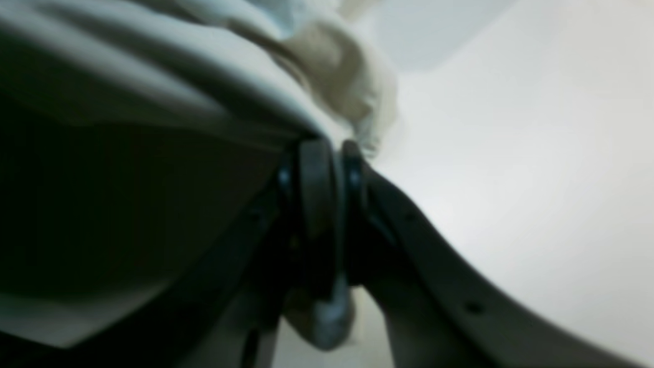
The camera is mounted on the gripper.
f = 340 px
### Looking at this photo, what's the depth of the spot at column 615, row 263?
roughly 30.8 cm

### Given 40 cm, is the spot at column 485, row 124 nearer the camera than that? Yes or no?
yes

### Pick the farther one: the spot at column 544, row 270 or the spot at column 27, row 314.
the spot at column 544, row 270

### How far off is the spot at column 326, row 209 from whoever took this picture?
roughly 9.3 cm

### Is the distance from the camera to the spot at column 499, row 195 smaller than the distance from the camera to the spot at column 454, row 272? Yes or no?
no

